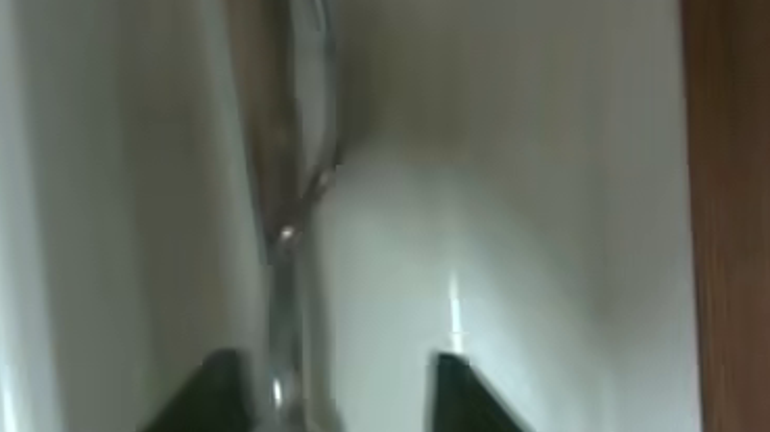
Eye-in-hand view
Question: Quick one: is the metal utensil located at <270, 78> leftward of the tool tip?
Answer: Yes.

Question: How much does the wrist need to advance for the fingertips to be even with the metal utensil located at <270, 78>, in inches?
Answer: 2.9 inches.

